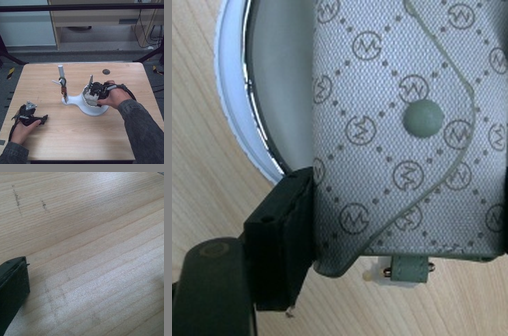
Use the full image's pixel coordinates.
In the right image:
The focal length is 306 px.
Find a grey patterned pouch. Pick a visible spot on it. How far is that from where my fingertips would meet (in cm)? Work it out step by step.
Where the fingertips would meet: at (408, 185), depth ≈ 11.2 cm
Grey patterned pouch: at (410, 132), depth ≈ 8.3 cm
Forward = object depth − fingertip depth = 8.3 − 11.2 = -2.9 cm
Right of the fingertips ≈ -0.2 cm
Down from the fingertips ≈ -1.6 cm
Straight-line distance = √(forward² + right² + down²) = √((-2.9)² + (-0.2)² + (-1.6)²) = 3.3 cm
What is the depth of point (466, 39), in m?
0.083
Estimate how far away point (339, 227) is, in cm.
8.6
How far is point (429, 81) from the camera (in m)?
0.083
